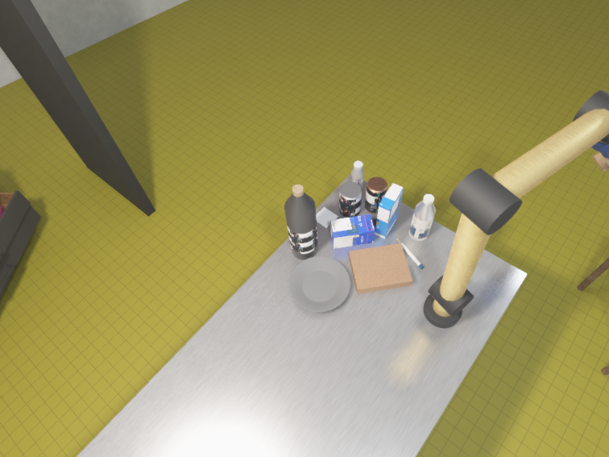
**Which has the larger distance to the camera, the spot at (480, 240) or the bottle at (422, 218)?**
The bottle at (422, 218).

**Between the spot at (374, 93) and the box at (379, 268), which is nearer the lens?**
The box at (379, 268).

**Distance, the can at (374, 193) to the box at (379, 268)?**
0.24 m.

**Checking: how far is the spot at (468, 322) from the bottle at (422, 218)?**
0.33 m.

**Give the depth of the can at (374, 193) relative to the camera.**
1.37 m.

**What's the depth to the spot at (332, 264)?**
1.35 m.

**How far are the spot at (374, 93) and the spot at (301, 143) from each other?**
0.63 m.

**What's the camera depth reading for the spot at (468, 322)?**
1.24 m.

